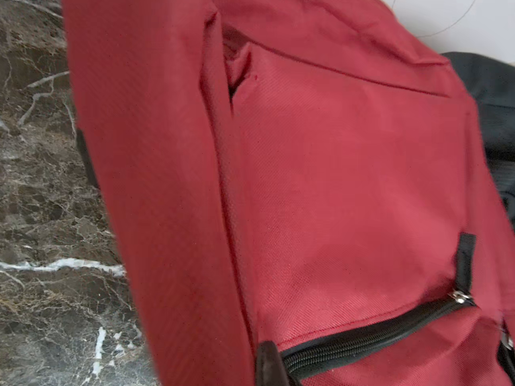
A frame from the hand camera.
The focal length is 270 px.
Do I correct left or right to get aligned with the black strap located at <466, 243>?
right
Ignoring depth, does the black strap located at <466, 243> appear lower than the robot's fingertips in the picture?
no
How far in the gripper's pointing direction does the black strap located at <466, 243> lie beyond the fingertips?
approx. 110 mm
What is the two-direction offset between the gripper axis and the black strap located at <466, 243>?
right 168 mm and down 33 mm
